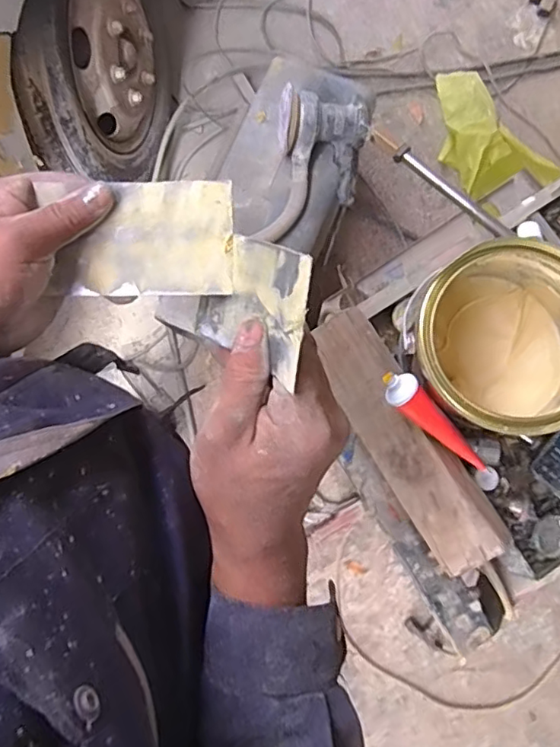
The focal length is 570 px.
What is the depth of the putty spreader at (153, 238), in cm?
37.6
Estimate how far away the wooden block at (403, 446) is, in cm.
56.6
